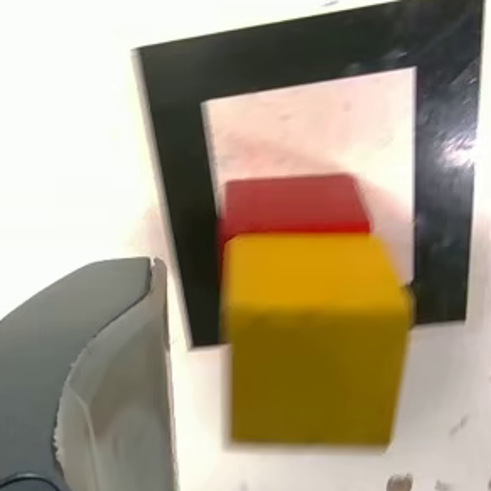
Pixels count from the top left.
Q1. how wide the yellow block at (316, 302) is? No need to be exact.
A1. 4 centimetres

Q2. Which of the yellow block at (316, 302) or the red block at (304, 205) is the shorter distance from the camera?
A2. The yellow block

